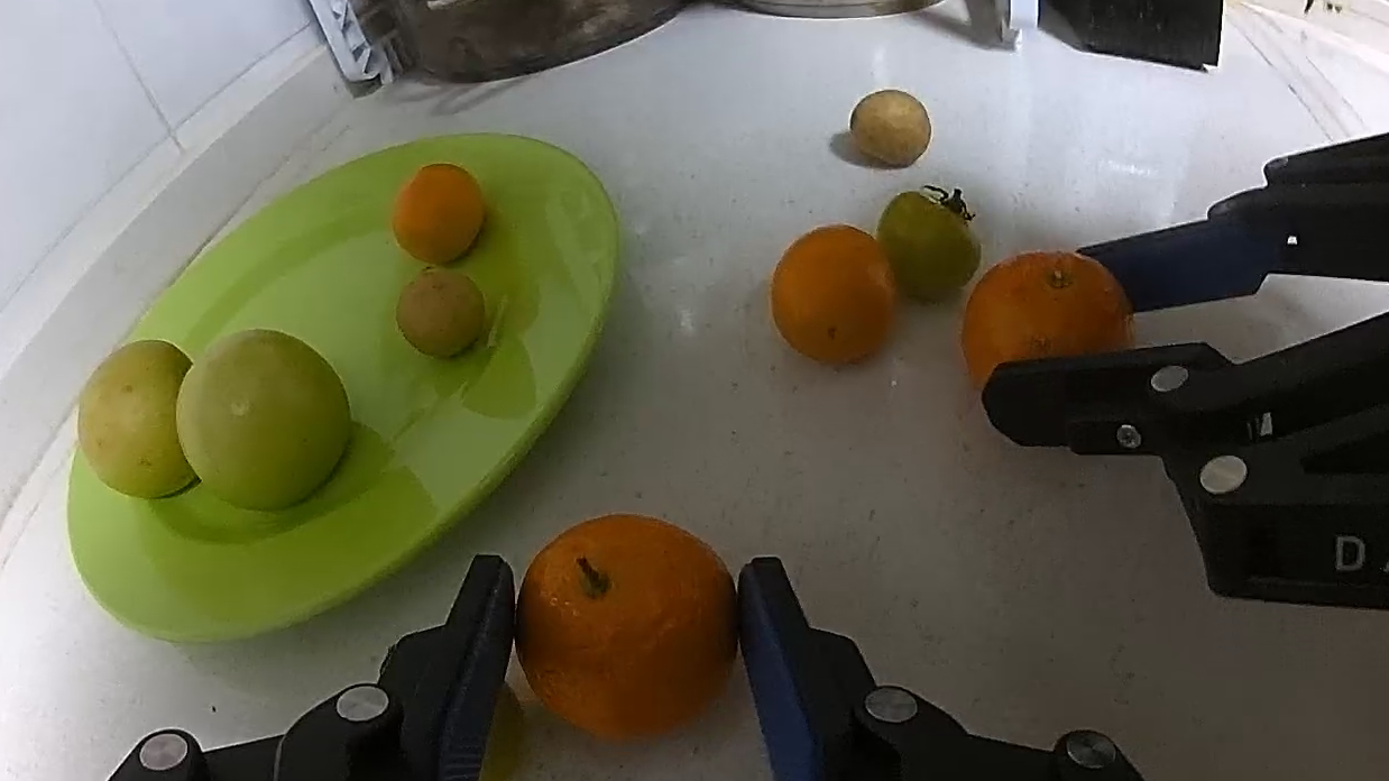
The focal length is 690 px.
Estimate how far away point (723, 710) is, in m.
0.123
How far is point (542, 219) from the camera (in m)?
0.222
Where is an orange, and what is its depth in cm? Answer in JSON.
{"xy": [624, 628], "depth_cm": 10.3}
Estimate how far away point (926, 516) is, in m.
0.138
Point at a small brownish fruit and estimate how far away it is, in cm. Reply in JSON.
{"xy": [442, 310], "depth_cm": 18.9}
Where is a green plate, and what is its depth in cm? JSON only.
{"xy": [272, 582], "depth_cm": 14.9}
